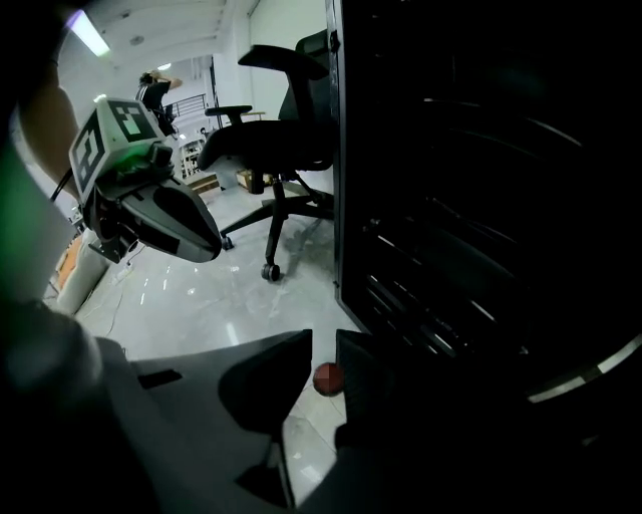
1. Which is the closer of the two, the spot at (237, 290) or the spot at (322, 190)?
spot at (237, 290)
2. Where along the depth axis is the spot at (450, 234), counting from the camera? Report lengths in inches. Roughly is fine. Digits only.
10
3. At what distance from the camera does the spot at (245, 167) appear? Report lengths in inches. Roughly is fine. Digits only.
17
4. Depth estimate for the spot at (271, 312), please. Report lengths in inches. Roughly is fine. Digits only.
18
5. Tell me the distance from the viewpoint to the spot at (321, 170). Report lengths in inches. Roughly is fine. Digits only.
27
